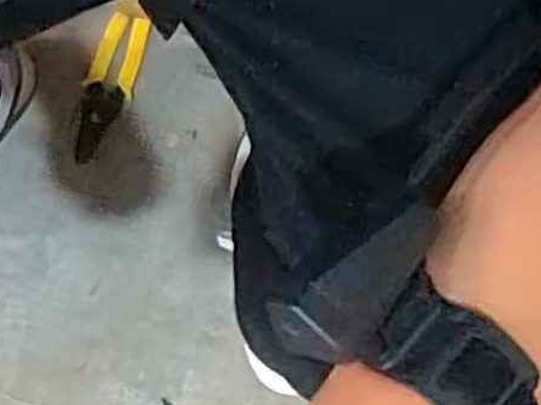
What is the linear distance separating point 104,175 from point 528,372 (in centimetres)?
60.3

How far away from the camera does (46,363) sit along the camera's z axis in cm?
83.4

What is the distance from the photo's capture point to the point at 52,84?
2.771ft

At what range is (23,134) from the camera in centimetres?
84.0

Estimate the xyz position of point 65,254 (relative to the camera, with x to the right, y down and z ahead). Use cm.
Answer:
(-20.9, 5.3, 84.4)

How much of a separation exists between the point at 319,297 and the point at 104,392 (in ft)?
1.933

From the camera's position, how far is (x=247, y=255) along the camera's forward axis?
29.38 inches

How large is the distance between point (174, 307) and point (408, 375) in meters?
0.567

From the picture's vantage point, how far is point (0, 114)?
779 millimetres

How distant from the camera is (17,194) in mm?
836

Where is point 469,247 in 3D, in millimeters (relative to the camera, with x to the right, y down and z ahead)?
(72, 16, 341)

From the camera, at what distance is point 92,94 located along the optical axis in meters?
0.858

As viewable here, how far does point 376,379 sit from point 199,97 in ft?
1.955

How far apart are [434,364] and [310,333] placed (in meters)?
0.044

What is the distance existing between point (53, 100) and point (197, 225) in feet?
0.643

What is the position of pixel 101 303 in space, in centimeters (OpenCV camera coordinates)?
(-17.3, 10.2, 85.1)

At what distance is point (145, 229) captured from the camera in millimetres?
865

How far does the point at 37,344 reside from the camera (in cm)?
83.2
